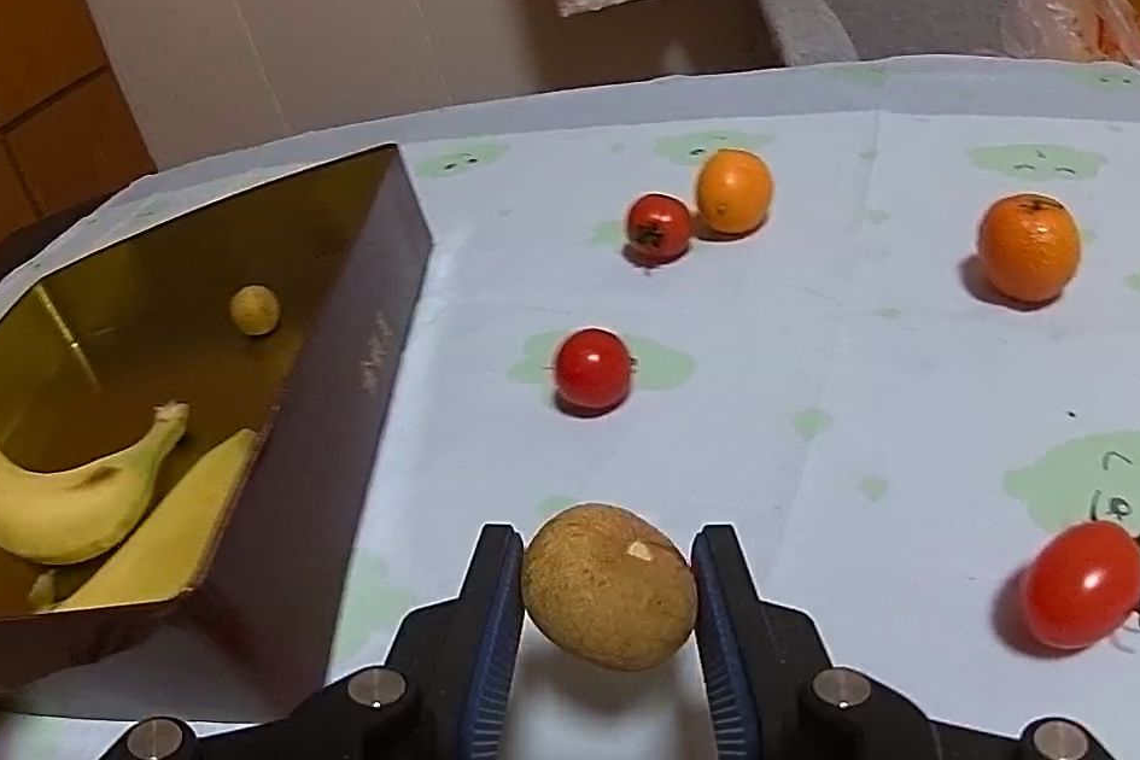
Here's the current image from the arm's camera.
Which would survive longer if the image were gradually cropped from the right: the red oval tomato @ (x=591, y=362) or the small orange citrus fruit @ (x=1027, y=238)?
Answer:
the red oval tomato
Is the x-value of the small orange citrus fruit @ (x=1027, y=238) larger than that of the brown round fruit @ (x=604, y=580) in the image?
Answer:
yes
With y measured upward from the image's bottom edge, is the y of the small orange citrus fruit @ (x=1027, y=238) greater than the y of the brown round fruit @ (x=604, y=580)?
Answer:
yes
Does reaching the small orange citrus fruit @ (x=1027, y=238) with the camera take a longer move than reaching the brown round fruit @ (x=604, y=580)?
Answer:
yes
